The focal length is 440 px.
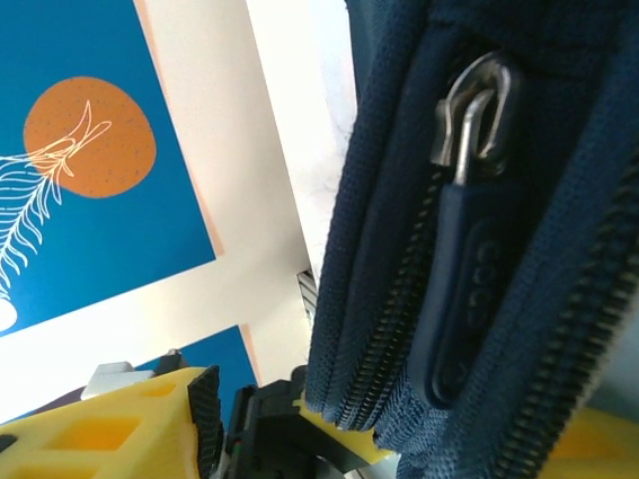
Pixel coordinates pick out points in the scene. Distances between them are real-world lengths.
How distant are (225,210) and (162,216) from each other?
96 millimetres

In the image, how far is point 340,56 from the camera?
0.40 metres

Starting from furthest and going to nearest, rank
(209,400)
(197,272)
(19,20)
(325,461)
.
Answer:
(197,272)
(19,20)
(325,461)
(209,400)

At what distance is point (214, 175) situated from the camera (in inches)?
26.76

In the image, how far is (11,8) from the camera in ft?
1.73

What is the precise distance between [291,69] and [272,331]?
467 mm

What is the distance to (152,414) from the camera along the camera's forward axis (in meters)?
0.07

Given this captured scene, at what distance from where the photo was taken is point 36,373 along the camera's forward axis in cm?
63.0

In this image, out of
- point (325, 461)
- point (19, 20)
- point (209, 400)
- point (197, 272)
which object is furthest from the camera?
point (197, 272)

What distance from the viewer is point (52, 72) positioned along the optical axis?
561 millimetres

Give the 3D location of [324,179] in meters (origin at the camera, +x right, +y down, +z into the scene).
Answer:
(0.005, -0.073, 0.538)

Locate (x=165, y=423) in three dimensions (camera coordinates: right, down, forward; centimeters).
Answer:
(-2.4, 2.8, 6.8)

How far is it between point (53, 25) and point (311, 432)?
600 millimetres

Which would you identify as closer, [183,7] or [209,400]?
[209,400]

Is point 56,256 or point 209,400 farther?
point 56,256

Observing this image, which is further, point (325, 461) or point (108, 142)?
point (108, 142)

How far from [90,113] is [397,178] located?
0.64 m

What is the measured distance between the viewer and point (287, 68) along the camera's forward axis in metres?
0.52

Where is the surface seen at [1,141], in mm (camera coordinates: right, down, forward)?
(-406, -125, 556)

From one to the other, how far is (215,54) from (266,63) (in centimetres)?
10.3

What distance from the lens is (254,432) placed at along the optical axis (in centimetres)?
19.7

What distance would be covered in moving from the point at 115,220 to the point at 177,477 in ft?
2.06

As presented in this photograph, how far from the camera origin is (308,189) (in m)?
0.60
